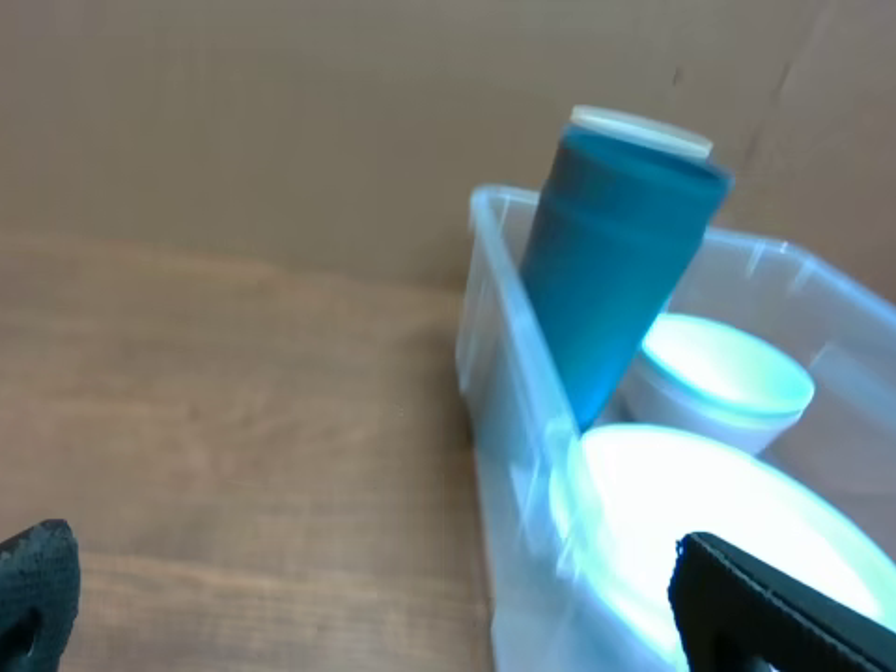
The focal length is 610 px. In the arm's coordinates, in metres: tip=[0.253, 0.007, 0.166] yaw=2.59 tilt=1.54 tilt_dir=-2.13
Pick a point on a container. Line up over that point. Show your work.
Container: pixel (876, 448)
Where the gripper would land: below the picture
Gap right in the picture ≈ 0.355 m
Gap up in the picture ≈ 0.247 m
Picture right, in the arm's axes = (cos(yaw), sin(yaw)) = (cos(2.59), sin(2.59)) = (-0.852, 0.524)
Picture up, in the arm's axes = (-sin(yaw), cos(yaw)) = (-0.524, -0.852)
Move = gap right · picture right + gap up · picture up = 0.355 · (-0.852, 0.524) + 0.247 · (-0.524, -0.852) = (-0.432, -0.024) m
New position = tip + move = (0.253, 0.007) + (-0.432, -0.024) = (-0.179, -0.017) m
Length of the move = √((-0.432)² + (-0.024)²) = 0.433 m
Lined up before the move (within 0.02 m)? 0.433 ≥ 0.02, so no
